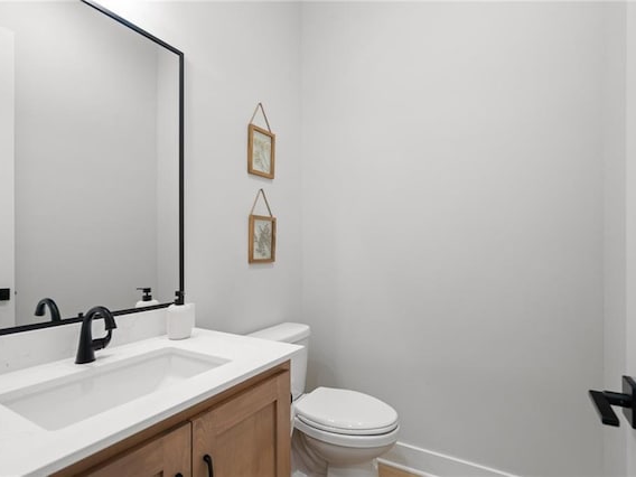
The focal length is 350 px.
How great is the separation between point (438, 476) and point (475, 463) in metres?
0.21

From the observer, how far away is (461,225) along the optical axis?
1.76 meters

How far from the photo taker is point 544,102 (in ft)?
5.19

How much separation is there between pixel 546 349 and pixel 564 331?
11cm

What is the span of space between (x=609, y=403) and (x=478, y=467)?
1371 mm

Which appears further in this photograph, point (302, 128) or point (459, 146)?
point (302, 128)

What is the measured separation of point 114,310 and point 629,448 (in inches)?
55.1

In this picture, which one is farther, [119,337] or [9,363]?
[119,337]

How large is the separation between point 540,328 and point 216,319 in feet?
4.82

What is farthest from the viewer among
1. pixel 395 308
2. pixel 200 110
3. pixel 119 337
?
pixel 395 308

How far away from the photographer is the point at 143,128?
4.30ft

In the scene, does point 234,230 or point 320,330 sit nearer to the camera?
point 234,230

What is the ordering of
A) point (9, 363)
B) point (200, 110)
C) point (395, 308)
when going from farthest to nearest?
point (395, 308) → point (200, 110) → point (9, 363)

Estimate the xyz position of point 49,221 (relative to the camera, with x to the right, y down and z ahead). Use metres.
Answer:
(-0.78, -0.05, 1.04)

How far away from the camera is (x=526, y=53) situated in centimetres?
162

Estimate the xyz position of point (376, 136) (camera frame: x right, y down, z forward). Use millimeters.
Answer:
(333, -579, 1990)

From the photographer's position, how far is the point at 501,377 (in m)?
1.67

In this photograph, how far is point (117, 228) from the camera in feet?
4.01

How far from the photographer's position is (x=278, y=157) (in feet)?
6.65

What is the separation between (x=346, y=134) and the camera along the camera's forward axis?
2083mm

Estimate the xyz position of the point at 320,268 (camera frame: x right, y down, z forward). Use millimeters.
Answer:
(19, 183, 2176)

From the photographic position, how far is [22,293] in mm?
978

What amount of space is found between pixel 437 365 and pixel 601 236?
0.95 metres
